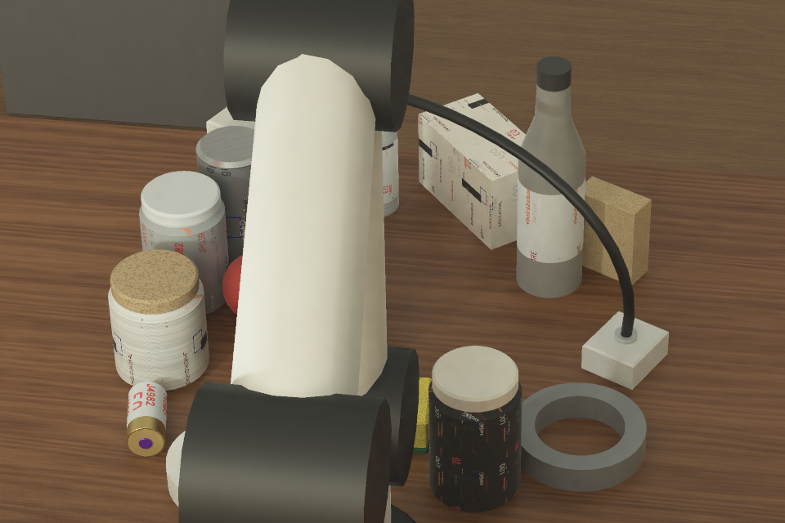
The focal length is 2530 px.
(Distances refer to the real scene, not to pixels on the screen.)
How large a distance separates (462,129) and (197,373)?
36.5 centimetres

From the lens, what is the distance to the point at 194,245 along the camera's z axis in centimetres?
222.4

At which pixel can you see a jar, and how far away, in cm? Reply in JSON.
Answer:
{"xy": [475, 429], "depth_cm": 200.6}

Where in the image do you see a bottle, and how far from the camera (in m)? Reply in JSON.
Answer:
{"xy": [540, 201], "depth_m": 2.230}

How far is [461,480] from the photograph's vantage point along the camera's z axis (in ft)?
6.697

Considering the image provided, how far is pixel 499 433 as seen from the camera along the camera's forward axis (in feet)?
6.611

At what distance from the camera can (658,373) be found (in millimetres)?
2205

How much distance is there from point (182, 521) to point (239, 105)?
12.53 inches

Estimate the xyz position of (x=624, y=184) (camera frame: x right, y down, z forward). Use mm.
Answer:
(223, -74, 2431)

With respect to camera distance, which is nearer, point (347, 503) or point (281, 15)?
point (347, 503)

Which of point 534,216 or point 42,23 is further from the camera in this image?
point 42,23

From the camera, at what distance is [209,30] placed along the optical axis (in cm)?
400.4

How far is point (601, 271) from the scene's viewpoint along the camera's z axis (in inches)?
91.23

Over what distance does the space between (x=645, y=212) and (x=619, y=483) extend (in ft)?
0.959

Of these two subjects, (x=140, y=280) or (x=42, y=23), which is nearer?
(x=140, y=280)

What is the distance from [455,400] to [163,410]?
283mm

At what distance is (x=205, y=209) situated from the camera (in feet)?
7.265

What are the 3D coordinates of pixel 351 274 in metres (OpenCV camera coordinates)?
(-0.026, 0.008, 1.590)

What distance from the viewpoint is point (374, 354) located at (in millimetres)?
1837
